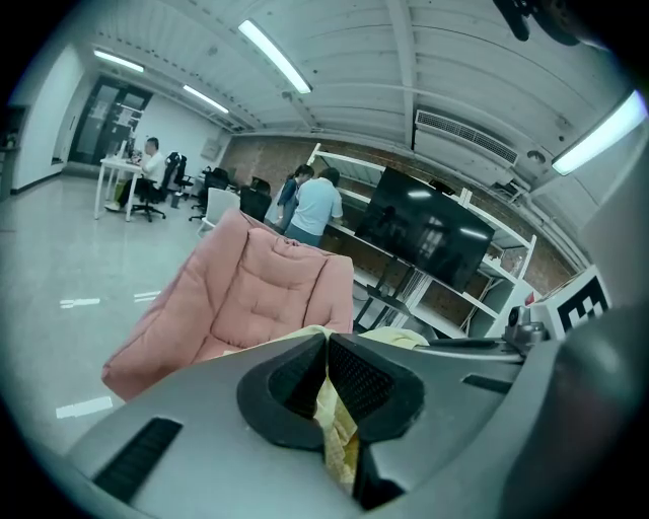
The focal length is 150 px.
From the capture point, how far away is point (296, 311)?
61.2cm

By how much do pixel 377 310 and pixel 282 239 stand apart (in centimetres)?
142.0

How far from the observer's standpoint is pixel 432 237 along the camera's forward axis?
46.26 inches

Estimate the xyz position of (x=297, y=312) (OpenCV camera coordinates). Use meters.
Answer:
(-0.119, 0.232, 0.613)

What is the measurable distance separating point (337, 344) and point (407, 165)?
8.863 feet

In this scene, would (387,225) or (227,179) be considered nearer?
(387,225)

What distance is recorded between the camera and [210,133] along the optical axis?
3.183m

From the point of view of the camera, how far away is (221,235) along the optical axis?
0.502m

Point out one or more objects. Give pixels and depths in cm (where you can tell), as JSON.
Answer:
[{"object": "seat", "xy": [248, 294], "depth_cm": 55.9}, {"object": "cloth", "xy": [335, 425]}]

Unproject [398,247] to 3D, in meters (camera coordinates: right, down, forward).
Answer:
(0.637, -0.086, 1.278)

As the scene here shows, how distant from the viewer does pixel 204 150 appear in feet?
10.885

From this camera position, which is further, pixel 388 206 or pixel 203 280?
pixel 388 206

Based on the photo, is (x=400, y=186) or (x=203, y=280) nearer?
(x=203, y=280)

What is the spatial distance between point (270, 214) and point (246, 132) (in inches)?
160.42

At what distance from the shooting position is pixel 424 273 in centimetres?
125.0

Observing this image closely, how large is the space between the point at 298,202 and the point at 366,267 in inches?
51.99

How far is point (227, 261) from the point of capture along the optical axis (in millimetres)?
512

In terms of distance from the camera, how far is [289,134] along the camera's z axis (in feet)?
9.425
